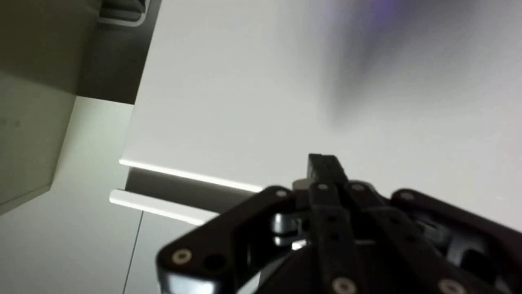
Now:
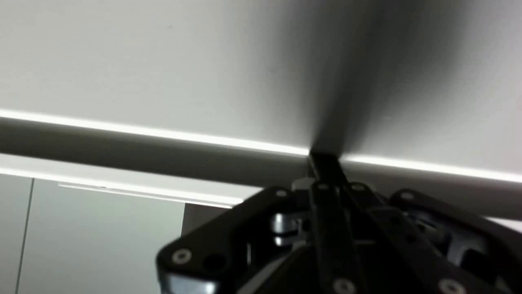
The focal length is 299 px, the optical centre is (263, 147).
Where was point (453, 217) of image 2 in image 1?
on the gripper
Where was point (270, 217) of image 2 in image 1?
on the gripper
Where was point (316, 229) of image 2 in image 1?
on the gripper
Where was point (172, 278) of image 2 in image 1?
on the gripper
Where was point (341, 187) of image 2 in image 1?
on the gripper
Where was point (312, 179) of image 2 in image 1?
on the gripper
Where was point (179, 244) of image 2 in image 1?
on the gripper
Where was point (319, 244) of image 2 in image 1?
on the gripper
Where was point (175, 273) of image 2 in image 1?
on the gripper
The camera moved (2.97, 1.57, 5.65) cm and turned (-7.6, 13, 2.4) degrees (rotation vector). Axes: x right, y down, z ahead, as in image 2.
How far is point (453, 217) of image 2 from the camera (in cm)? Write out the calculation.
Match in image 1: it moves with the camera, so can't triangulate
Depth by eye ≈ 10.7 cm
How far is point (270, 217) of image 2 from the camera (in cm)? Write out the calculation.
Match in image 1: it moves with the camera, so can't triangulate
Depth by eye ≈ 11.5 cm
